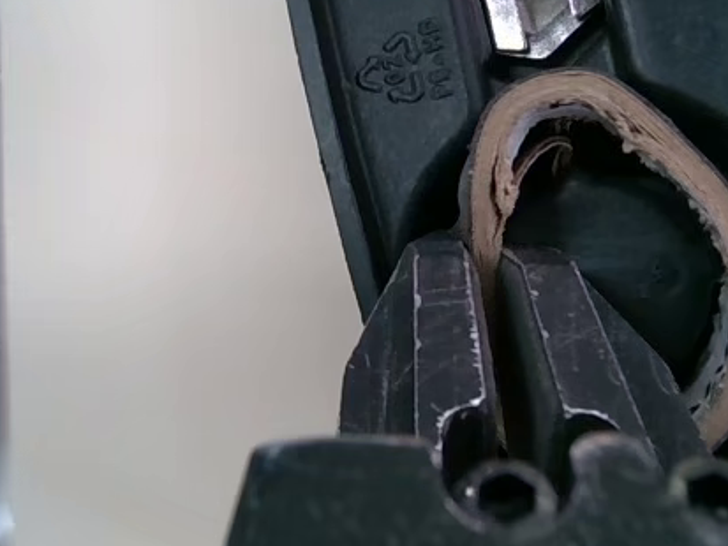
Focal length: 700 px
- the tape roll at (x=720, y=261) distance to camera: 0.092 m
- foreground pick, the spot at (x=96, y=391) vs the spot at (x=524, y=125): the spot at (x=524, y=125)
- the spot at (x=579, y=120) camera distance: 0.099 m
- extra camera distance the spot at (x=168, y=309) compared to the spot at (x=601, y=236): 0.059 m
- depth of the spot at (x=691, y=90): 0.098 m
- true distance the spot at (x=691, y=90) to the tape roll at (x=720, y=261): 0.026 m
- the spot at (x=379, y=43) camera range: 0.115 m
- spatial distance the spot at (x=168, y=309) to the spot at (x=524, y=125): 0.092 m
